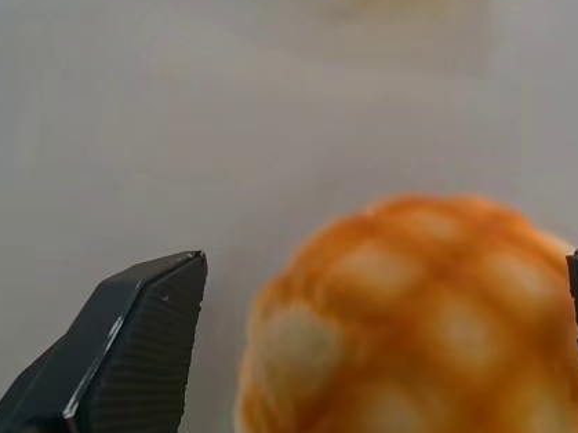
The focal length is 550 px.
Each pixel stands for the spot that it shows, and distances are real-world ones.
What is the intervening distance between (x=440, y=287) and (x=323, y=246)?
0.082 ft

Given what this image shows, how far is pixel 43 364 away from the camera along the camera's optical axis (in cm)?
6.6

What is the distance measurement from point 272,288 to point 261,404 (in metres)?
0.023

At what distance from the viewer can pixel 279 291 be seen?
10.2 centimetres

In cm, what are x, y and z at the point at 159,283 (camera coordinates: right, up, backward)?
(-1.8, -1.0, -8.0)

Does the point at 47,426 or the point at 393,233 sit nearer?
the point at 47,426

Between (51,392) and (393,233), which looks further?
(393,233)

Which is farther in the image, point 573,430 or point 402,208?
point 402,208

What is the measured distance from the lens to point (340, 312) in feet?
0.291

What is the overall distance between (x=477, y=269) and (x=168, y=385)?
5.4 centimetres

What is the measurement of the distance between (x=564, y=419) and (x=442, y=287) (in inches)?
1.09

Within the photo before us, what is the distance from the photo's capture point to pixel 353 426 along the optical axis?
7.8cm

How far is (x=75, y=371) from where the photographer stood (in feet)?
0.210

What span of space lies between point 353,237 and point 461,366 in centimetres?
3.1

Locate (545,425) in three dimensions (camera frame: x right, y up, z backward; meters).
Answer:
(0.039, -0.032, -0.078)

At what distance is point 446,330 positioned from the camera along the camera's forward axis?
3.32 inches

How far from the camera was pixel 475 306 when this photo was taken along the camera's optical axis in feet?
0.285

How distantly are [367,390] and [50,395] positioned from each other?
4.3cm

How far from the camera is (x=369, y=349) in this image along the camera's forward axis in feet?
0.274

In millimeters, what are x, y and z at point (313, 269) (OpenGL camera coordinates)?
(5, -10, -99)

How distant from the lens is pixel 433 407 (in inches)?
3.07
